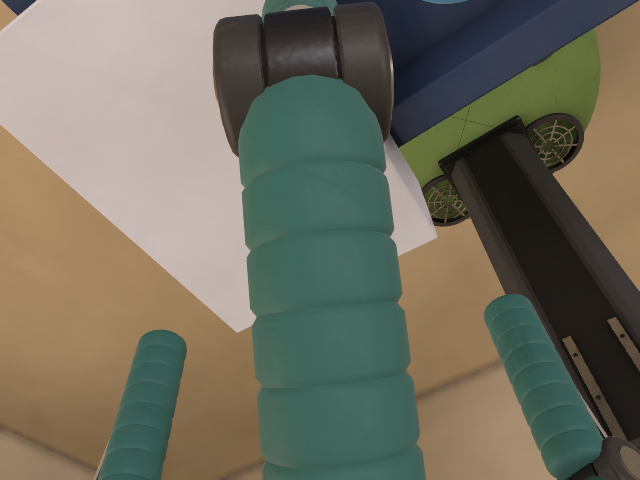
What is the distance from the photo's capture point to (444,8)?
0.37m

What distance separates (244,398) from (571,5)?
1.83 meters

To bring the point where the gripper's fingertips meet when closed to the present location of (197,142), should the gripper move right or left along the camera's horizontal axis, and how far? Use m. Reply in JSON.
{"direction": "left", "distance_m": 0.082}

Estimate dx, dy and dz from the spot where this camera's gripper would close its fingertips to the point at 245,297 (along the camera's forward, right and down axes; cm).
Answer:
(30.0, -6.4, 4.6)

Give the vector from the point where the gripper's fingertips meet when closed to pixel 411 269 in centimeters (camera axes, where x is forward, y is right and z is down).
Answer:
(142.7, 27.5, 8.7)

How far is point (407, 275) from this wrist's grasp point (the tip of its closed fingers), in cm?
147.0

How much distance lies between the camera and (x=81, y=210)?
1367mm

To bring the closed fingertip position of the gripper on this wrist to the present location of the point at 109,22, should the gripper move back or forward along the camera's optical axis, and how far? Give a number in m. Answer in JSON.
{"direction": "forward", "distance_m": 0.157}

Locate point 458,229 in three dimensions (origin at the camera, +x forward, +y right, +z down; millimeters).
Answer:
(1470, 394, -30)

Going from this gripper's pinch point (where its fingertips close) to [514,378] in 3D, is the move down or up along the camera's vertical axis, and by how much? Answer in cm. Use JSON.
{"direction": "down", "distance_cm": 3.3}

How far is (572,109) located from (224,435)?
1.75m

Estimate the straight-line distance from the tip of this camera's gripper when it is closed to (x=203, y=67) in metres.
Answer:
0.22

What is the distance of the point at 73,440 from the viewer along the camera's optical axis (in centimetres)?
206.1

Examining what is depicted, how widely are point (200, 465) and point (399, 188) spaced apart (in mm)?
2195

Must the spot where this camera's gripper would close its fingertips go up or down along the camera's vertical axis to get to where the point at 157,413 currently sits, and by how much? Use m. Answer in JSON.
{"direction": "down", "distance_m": 0.041}

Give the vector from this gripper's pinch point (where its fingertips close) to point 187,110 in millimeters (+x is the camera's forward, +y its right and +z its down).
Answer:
(193, -85, -84)

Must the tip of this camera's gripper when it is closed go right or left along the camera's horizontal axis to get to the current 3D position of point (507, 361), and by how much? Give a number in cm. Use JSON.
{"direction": "right", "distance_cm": 4.7}

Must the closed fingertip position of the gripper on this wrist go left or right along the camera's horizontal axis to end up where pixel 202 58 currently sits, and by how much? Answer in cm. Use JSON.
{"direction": "left", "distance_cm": 7.1}

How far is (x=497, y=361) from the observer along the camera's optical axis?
1.87 meters

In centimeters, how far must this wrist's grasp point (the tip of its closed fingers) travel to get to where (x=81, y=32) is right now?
24.2
